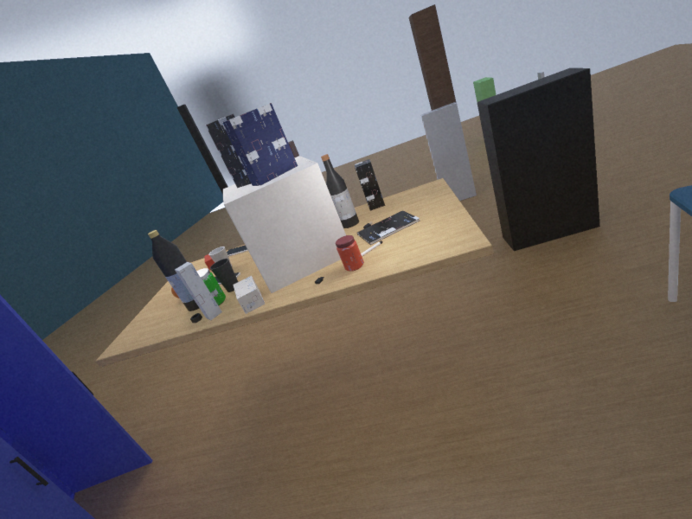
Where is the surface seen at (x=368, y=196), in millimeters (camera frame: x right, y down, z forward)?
(94, -268, 1581)

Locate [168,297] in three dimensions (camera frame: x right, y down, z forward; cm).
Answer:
(-75.2, 16.3, 156.6)

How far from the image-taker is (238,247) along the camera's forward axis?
5.894 ft

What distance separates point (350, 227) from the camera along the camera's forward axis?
4.990ft

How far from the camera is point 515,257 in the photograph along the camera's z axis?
6.726ft

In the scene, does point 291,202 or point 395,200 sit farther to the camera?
point 395,200

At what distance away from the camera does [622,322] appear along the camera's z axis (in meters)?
1.44

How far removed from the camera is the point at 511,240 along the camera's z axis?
2.07 meters

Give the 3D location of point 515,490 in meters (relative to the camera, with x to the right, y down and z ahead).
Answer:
(0.488, 0.667, 1.067)

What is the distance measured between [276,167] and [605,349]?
4.415 feet

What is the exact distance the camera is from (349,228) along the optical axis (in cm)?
151.3

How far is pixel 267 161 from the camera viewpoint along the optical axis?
1.17 meters

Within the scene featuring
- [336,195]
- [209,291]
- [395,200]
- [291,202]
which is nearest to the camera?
[291,202]

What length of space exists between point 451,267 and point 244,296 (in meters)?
1.39

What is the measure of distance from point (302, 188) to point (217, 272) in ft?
1.50

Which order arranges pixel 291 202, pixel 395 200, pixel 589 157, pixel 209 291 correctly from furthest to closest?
pixel 589 157
pixel 395 200
pixel 209 291
pixel 291 202

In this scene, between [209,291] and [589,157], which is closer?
[209,291]

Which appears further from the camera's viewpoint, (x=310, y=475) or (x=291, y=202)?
(x=310, y=475)

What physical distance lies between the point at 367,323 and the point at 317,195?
1.01 metres

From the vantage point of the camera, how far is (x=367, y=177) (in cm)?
154.5

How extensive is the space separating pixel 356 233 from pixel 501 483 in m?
0.94

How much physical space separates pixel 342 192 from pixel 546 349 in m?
1.01

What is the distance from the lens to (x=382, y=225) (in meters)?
1.40
